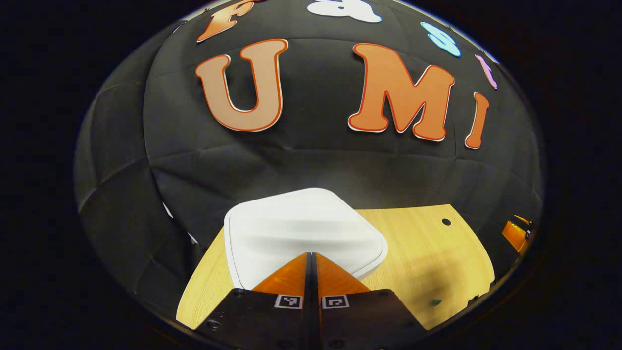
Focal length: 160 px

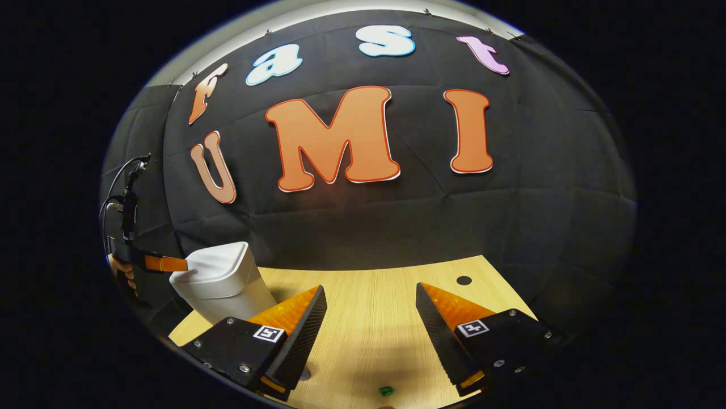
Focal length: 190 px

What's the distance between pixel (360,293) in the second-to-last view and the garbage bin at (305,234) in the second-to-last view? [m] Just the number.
0.168
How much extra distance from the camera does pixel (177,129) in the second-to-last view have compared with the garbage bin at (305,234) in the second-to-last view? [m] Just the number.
0.194
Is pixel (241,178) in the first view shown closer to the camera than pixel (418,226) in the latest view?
no
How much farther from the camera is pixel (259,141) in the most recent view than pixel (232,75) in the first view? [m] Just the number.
0.082
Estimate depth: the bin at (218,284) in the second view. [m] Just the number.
0.219
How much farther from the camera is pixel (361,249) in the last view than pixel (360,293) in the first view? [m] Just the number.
0.476
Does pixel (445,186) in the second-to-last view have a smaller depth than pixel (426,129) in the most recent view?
no
